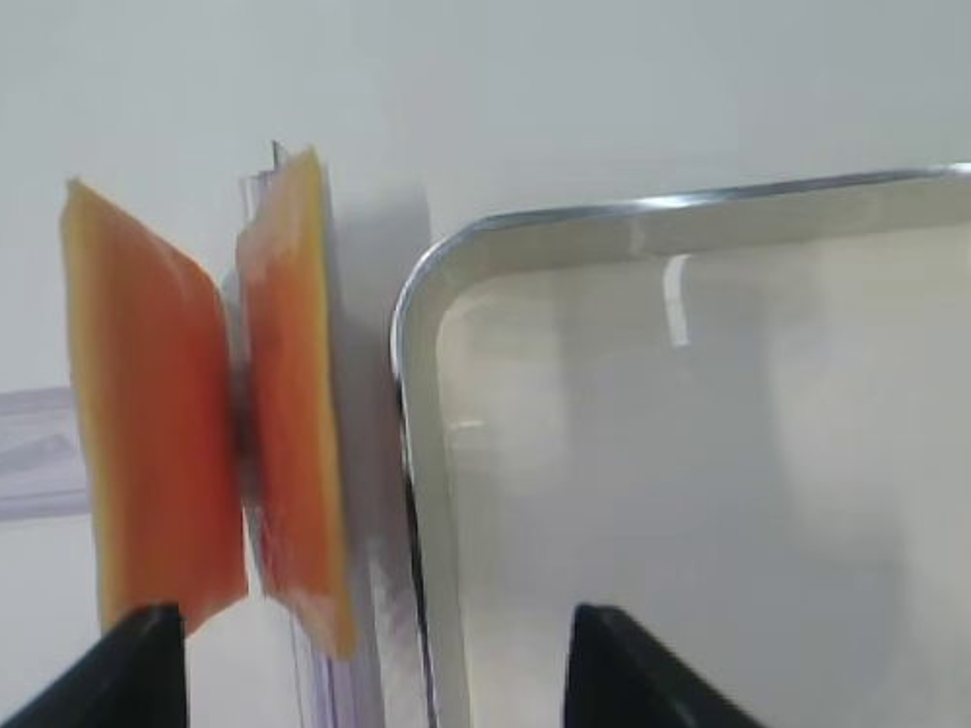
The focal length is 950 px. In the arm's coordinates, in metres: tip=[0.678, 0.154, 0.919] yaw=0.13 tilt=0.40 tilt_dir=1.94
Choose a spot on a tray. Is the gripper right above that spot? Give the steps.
Tray: at (424, 585)
Spot straight below the gripper: (416, 538)
Error right in the image ≈ 0.001 m
Error up in the image ≈ -0.012 m
Image right, in the arm's axes = (cos(yaw), sin(yaw)) = (cos(0.13), sin(0.13)) = (0.992, 0.130)
Image up, in the arm's axes = (-sin(yaw), cos(yaw)) = (-0.130, 0.992)
Move = error right × image right + error up × image up = 0.001 × (0.992, 0.130) + (-0.012) × (-0.130, 0.992) = (0.003, -0.012) m
New position = tip + move = (0.678, 0.154) + (0.003, -0.012) = (0.681, 0.142) m
Length of the move = √(0.003² + (-0.012)²) = 0.012 m
Lined up (within 0.02 m)? 0.012 < 0.02, so yes
